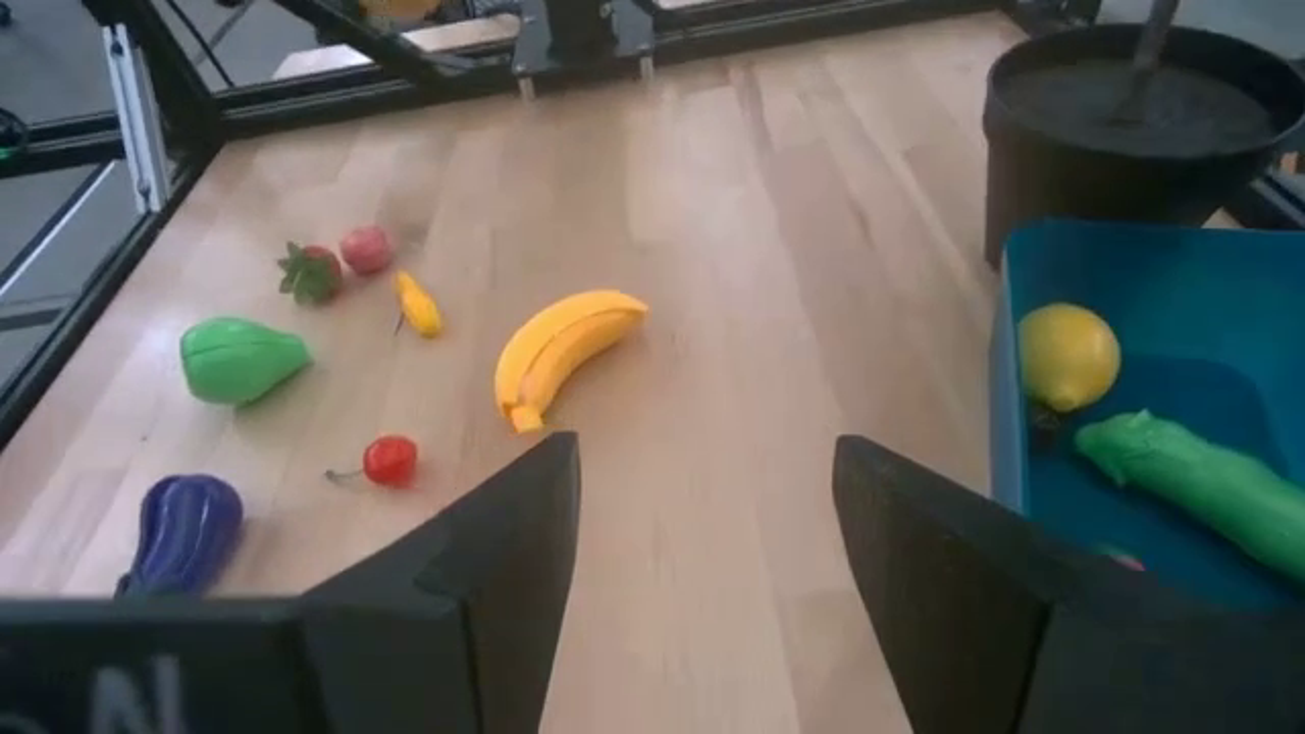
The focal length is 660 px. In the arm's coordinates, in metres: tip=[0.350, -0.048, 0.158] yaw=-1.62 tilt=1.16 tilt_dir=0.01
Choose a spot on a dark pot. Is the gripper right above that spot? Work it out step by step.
Dark pot: at (1132, 123)
Going straight down, the gripper lands: below the image
Error right in the image ≈ 0.198 m
Error up in the image ≈ 0.218 m
Image right, in the arm's axes = (cos(yaw), sin(yaw)) = (cos(-1.62), sin(-1.62)) = (-0.049, -0.999)
Image up, in the arm's axes = (-sin(yaw), cos(yaw)) = (0.999, -0.049)
Move = error right * image right + error up * image up = 0.198 * (-0.049, -0.999) + 0.218 * (0.999, -0.049) = (0.208, -0.208) m
Goal = tip + move = (0.350, -0.048) + (0.208, -0.208) = (0.558, -0.256) m
Length of the move = sqrt(0.208^2 + (-0.208)^2) = 0.294 m
Lined up (within 0.02 m)? 0.294 >= 0.02, so no
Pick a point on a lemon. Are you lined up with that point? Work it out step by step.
Lemon: at (1065, 353)
Going straight down, the gripper lands: below the image
Error right in the image ≈ 0.146 m
Error up in the image ≈ 0.131 m
Image right, in the arm's axes = (cos(yaw), sin(yaw)) = (cos(-1.62), sin(-1.62)) = (-0.049, -0.999)
Image up, in the arm's axes = (-sin(yaw), cos(yaw)) = (0.999, -0.049)
Move = error right * image right + error up * image up = 0.146 * (-0.049, -0.999) + 0.131 * (0.999, -0.049) = (0.124, -0.152) m
Goal = tip + move = (0.350, -0.048) + (0.124, -0.152) = (0.474, -0.200) m
Length of the move = sqrt(0.124^2 + (-0.152)^2) = 0.196 m
Lined up (within 0.02 m)? 0.196 >= 0.02, so no
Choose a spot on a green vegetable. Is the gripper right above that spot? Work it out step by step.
Green vegetable: at (1193, 480)
Going straight down, the gripper lands: below the image
Error right in the image ≈ 0.175 m
Error up in the image ≈ 0.079 m
Image right, in the arm's axes = (cos(yaw), sin(yaw)) = (cos(-1.62), sin(-1.62)) = (-0.049, -0.999)
Image up, in the arm's axes = (-sin(yaw), cos(yaw)) = (0.999, -0.049)
Move = error right * image right + error up * image up = 0.175 * (-0.049, -0.999) + 0.079 * (0.999, -0.049) = (0.070, -0.179) m
Goal = tip + move = (0.350, -0.048) + (0.070, -0.179) = (0.420, -0.227) m
Length of the move = sqrt(0.070^2 + (-0.179)^2) = 0.192 m
Lined up (within 0.02 m)? 0.192 >= 0.02, so no
